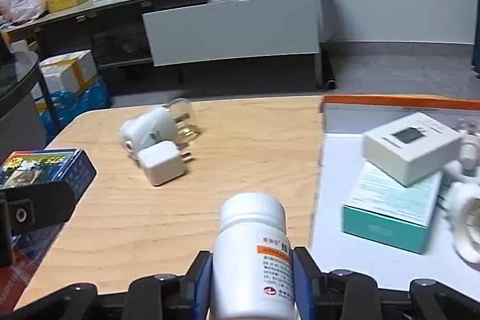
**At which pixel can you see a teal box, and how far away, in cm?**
(392, 214), 27 cm

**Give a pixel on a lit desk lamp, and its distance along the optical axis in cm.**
The camera can't see the lit desk lamp from here.

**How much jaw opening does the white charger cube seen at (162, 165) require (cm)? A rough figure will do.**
4 cm

